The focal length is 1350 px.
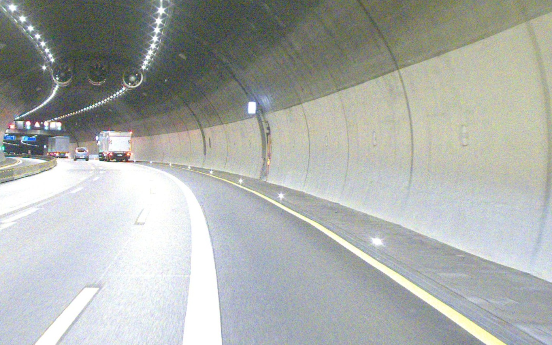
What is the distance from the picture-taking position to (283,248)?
2042 cm

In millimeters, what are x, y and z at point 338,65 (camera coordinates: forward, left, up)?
(36058, -1672, 2826)

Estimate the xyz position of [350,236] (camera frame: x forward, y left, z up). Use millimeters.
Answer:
(22810, -1249, -1068)

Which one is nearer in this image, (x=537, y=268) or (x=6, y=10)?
(x=537, y=268)

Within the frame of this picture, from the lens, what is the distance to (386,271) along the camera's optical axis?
16.7 metres

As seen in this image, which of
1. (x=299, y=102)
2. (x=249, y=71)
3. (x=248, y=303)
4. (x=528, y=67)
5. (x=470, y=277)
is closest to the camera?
(x=248, y=303)

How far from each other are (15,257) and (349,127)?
68.4 ft

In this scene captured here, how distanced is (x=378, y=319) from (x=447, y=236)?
33.3 ft

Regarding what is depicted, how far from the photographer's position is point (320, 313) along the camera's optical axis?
12.3 meters

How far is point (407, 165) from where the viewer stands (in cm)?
2803

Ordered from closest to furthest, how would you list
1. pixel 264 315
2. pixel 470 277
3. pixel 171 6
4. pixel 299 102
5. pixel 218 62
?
pixel 264 315, pixel 470 277, pixel 299 102, pixel 171 6, pixel 218 62

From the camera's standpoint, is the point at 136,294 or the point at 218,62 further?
the point at 218,62

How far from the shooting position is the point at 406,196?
27.5m

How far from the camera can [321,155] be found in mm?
45837

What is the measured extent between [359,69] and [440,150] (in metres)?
8.69

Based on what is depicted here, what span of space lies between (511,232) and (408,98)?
9.47m

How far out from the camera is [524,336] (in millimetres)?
10575

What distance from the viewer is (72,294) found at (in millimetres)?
13794

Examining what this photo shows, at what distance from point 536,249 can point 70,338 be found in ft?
25.0

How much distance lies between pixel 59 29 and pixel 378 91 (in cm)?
4521

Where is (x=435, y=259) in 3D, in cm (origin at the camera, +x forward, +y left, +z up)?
(1805, -211, -114)

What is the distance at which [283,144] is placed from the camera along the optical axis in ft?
197

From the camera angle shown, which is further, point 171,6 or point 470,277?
point 171,6
